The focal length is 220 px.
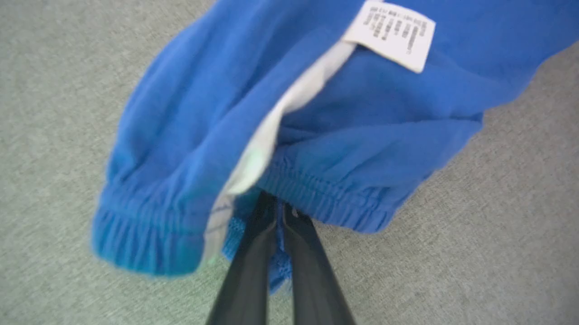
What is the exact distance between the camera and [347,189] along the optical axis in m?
0.090

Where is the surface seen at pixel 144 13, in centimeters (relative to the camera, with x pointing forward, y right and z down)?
(12.6, -8.5, -8.3)

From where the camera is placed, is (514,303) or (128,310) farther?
(514,303)

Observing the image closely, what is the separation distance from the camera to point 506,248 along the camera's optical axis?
12.3 cm

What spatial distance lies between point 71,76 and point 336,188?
158 mm

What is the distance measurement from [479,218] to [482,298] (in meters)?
0.049

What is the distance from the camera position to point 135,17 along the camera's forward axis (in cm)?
12.5

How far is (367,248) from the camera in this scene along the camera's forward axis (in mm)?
116

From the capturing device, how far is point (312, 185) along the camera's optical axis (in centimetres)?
9.0

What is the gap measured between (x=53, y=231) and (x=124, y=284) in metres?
0.047

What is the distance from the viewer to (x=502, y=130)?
0.123 meters

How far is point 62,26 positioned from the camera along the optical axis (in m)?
0.125

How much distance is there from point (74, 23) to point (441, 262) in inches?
10.02

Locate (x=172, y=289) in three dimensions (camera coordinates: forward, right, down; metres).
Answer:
(0.108, -0.058, 0.067)

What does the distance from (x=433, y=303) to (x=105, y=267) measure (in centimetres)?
17.4

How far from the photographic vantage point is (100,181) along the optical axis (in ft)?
0.366

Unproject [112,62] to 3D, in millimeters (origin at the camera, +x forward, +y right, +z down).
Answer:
(121, -100, -53)

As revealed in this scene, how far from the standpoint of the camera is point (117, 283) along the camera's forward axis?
10.6cm

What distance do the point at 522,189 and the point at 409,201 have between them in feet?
0.241
